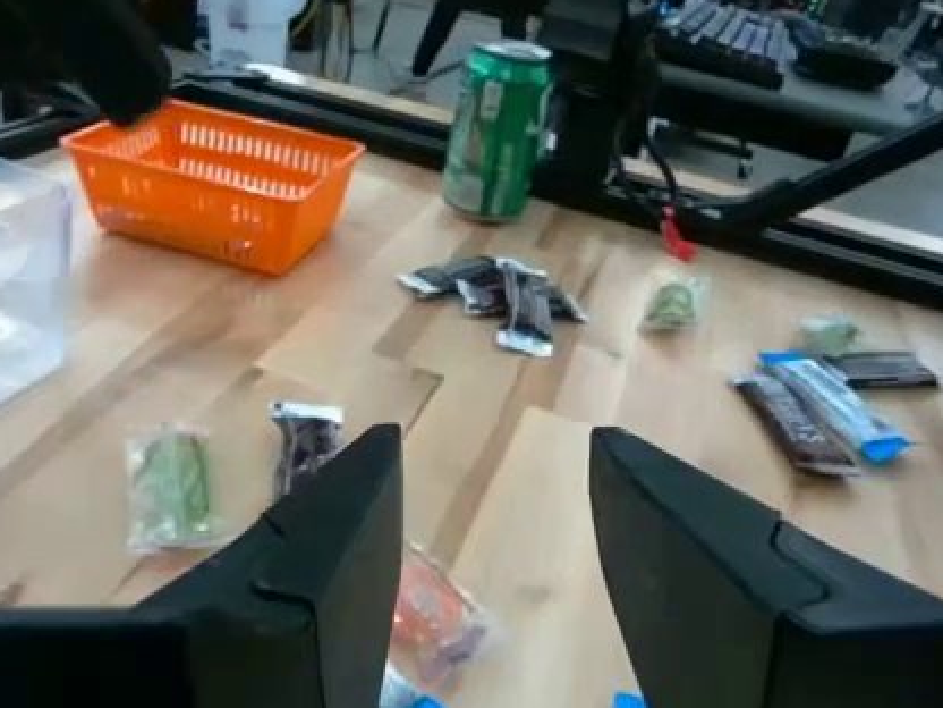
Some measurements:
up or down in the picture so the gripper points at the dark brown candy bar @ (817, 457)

down

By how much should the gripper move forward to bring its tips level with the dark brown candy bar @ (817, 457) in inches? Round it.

8

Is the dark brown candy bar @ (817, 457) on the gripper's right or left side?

right

